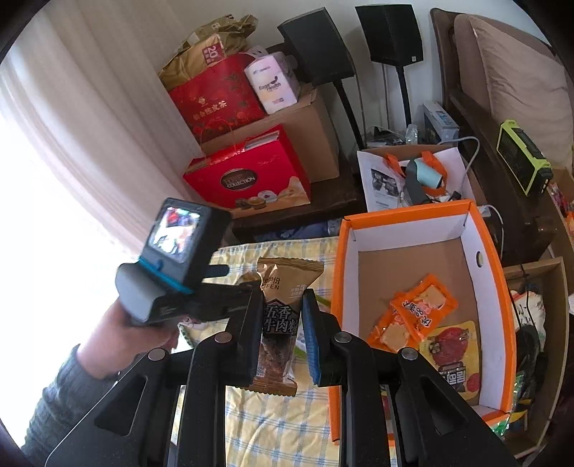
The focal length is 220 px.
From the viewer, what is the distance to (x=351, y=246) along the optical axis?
268mm

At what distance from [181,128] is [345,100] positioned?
0.53 metres

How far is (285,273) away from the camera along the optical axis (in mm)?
123

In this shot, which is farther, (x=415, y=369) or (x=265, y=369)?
(x=265, y=369)

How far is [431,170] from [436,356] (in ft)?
1.64

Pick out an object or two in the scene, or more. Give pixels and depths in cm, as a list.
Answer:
- brown snack bag (282, 323): 11.3 cm

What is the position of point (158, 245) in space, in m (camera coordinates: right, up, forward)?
(-0.122, -0.007, 0.194)

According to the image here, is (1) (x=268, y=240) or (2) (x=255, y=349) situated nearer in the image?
(2) (x=255, y=349)

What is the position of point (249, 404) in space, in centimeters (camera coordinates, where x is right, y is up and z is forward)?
(-4.5, -22.7, 23.8)

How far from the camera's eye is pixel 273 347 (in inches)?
4.34

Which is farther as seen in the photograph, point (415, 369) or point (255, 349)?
point (255, 349)

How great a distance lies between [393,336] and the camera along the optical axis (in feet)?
0.70

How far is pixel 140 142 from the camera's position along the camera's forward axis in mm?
417

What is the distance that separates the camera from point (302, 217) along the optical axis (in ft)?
2.19

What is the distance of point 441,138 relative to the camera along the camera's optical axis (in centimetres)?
55.8

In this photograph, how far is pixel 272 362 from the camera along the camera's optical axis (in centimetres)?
10.8

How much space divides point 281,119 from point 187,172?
316 mm

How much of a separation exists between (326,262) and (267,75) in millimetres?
496
